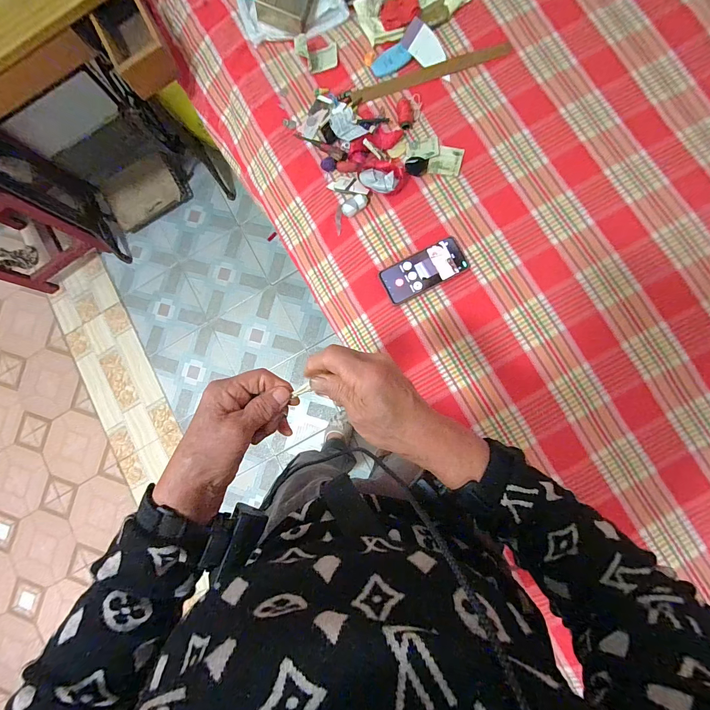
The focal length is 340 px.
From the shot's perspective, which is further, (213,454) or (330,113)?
(330,113)

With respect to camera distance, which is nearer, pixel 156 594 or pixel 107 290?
pixel 156 594

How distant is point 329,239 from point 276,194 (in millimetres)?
162

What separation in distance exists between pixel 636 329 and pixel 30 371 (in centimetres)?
217.7

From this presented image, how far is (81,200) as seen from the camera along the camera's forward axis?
1.40 meters

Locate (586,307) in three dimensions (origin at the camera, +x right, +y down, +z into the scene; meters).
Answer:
(0.435, -0.090, 0.645)

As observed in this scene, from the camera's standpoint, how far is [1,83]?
87.4 centimetres

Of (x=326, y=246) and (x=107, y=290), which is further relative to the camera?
(x=107, y=290)

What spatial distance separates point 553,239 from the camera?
658 mm

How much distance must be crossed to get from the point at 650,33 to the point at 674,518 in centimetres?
93.1

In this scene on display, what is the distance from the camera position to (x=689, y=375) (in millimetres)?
625

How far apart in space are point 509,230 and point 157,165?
4.827 ft

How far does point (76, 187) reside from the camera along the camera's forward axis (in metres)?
1.36

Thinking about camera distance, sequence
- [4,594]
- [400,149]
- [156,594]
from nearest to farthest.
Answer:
1. [156,594]
2. [400,149]
3. [4,594]

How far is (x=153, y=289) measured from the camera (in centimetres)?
151.3

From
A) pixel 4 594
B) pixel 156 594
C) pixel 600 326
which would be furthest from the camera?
pixel 4 594

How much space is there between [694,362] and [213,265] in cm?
155.1

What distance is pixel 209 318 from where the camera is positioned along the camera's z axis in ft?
4.75

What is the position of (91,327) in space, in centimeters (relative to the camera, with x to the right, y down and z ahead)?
(-116.3, -12.3, 151.2)

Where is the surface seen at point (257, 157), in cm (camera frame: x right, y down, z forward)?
(-22.2, -44.8, 77.7)

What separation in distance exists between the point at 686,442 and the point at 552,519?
55.8 centimetres

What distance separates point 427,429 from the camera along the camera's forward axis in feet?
0.97

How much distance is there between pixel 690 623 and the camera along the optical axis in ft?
0.76
